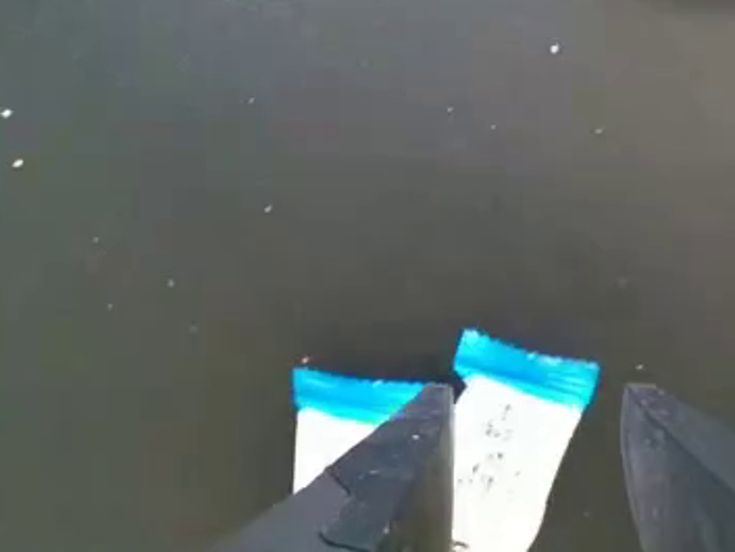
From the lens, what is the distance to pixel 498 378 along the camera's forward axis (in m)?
0.160

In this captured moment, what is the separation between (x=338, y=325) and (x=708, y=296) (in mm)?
94

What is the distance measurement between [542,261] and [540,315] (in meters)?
0.014

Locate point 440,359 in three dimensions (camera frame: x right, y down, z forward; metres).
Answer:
(0.019, 0.021, 0.168)

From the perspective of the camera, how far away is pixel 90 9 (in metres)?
0.177

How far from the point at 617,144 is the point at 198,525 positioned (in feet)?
0.464

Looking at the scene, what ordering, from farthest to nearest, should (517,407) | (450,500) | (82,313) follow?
(82,313)
(517,407)
(450,500)

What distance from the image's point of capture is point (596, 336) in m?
0.164

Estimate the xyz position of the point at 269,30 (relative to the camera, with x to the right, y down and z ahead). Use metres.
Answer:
(-0.023, -0.060, 0.173)

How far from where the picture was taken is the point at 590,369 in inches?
6.37

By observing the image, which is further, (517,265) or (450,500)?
(517,265)

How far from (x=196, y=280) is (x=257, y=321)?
0.018 m

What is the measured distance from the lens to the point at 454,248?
0.551 feet

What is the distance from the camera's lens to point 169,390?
176 mm

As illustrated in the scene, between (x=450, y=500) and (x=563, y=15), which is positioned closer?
(x=450, y=500)

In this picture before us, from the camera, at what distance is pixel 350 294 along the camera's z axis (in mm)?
171

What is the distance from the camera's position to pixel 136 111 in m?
0.176

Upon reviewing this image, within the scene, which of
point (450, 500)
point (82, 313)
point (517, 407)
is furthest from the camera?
point (82, 313)

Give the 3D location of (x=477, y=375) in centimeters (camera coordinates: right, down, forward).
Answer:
(2.7, 2.4, 16.0)

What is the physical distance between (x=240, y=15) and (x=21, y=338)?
95 millimetres

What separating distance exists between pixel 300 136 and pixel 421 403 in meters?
0.097

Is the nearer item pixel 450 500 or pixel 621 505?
pixel 450 500

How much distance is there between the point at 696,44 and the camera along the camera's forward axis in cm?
16.1
